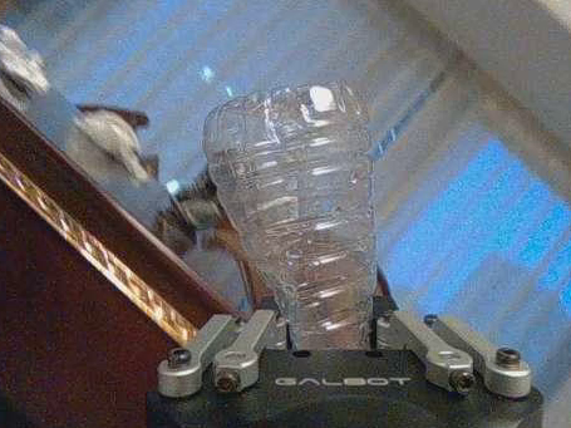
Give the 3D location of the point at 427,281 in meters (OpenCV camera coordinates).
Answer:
(0.742, 0.353, 2.558)

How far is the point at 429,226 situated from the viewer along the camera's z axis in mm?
2566

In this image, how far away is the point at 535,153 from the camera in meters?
2.620

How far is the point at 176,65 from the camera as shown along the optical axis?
254.3 centimetres

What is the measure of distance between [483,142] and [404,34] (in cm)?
73.4

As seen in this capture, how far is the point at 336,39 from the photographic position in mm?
2614

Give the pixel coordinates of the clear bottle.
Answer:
[298, 219]

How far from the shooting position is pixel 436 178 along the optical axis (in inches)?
102.20

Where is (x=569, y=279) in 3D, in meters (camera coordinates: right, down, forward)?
(1.500, 0.346, 2.547)

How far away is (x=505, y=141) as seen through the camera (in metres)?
2.625

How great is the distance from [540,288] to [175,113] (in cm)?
211.7

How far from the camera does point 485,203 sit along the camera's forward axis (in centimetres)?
258.9

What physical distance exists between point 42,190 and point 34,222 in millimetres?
25

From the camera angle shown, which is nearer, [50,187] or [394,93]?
[50,187]

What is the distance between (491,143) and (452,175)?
0.944ft

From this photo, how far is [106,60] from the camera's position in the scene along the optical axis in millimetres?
2536

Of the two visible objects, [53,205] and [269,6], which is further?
[269,6]
